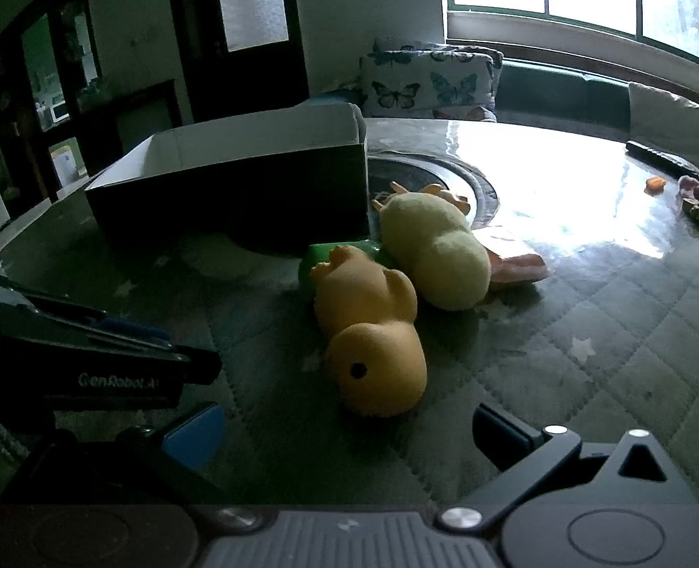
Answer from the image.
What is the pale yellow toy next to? The orange toy
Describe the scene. A gripper reaches over a round table with a quilted, star-patterned cover, where an orange toy and a pale yellow toy lie close together. An open box stands behind them on the left. Further back are a seat with cushions, a bright window and a dark door.
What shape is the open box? The open box is rectangular.
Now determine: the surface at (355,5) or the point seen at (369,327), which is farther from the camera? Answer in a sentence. Of the two, the surface at (355,5) and the point seen at (369,327), the farther is the surface at (355,5).
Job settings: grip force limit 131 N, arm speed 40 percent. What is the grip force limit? 131 N
